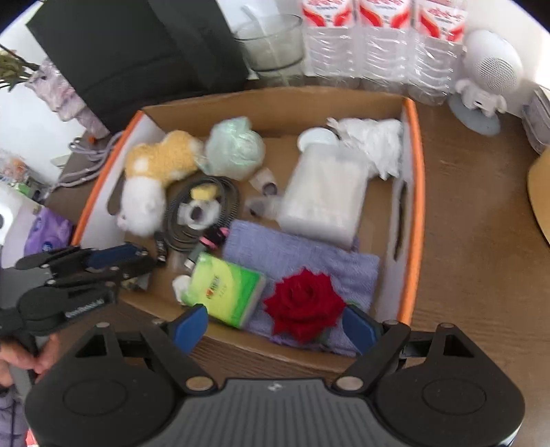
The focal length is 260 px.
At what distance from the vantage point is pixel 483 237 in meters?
0.196

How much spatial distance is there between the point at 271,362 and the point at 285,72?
329 millimetres

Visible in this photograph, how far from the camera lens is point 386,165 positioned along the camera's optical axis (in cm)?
20.3

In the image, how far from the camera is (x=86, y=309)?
15.8cm

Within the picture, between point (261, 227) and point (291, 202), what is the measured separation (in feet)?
0.131

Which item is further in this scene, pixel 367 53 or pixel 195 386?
pixel 367 53

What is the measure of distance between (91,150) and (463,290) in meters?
0.615

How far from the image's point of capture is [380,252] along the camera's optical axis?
0.217 m

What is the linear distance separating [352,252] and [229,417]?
0.614 feet

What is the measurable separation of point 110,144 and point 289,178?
1.021ft

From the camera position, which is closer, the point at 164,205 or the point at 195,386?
the point at 195,386

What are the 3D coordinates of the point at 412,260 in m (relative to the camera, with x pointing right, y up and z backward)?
(0.084, -0.008, -0.144)

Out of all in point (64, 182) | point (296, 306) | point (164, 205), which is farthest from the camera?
point (64, 182)

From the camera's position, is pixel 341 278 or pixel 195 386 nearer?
pixel 195 386

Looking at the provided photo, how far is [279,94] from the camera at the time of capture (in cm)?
22.5

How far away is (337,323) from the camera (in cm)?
18.6

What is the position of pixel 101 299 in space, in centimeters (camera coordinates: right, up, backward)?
(-14.3, -4.2, -16.9)

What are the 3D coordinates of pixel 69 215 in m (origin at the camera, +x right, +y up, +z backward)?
(-0.400, 0.063, -0.370)

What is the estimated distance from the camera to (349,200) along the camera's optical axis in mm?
200

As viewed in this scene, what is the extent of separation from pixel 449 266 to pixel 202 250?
0.236m

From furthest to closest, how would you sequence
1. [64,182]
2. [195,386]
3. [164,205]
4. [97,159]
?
[64,182], [97,159], [164,205], [195,386]

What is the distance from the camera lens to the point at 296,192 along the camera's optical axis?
8.45 inches

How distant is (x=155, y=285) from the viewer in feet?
0.858
